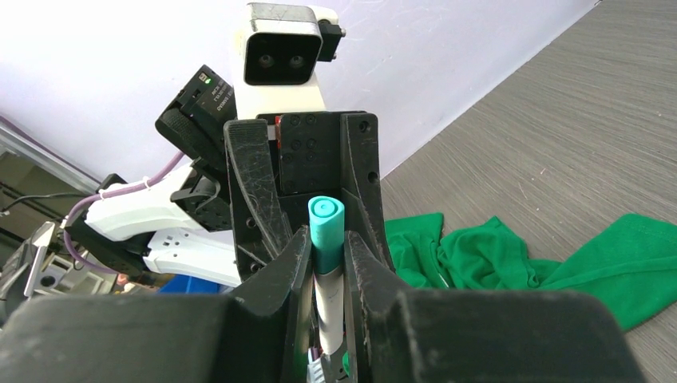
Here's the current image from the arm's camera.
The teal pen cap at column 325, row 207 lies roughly 3.7 cm from the fingertips.
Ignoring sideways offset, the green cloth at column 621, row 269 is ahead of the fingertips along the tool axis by 8.1 cm.
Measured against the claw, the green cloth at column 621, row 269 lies right.
